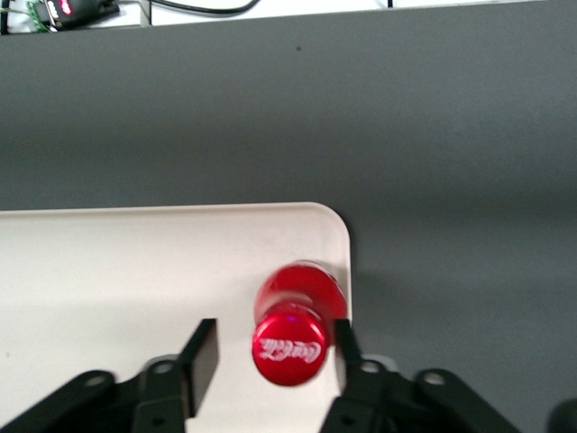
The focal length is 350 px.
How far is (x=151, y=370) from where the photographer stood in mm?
104

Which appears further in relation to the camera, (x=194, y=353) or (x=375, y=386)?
(x=194, y=353)

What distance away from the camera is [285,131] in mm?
307

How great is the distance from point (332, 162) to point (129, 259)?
196mm

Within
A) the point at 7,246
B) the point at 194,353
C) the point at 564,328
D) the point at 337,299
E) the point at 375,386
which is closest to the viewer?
the point at 375,386

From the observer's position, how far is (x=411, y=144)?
11.85 inches

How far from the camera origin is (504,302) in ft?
0.933

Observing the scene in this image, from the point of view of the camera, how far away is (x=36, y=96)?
0.322 metres

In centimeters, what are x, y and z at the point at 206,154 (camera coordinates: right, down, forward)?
(-7.6, -5.5, 30.9)

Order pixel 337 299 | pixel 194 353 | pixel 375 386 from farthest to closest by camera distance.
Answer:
pixel 337 299 → pixel 194 353 → pixel 375 386

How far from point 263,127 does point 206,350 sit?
220 mm

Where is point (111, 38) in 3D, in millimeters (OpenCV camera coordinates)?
(-171, -169, 324)

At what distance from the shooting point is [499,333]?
0.926 ft

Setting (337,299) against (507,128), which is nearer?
(337,299)

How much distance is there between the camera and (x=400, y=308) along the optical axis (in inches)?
11.33

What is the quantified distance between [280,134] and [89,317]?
23.1cm

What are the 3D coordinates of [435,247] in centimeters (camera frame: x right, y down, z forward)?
(12.1, 2.6, 29.1)

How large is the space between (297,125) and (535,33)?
0.741 feet

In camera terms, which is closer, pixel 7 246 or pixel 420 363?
pixel 420 363

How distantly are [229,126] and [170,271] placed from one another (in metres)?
0.137

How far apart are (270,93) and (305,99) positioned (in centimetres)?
3.2

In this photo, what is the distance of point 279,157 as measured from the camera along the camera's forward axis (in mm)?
305

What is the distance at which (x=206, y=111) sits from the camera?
313mm
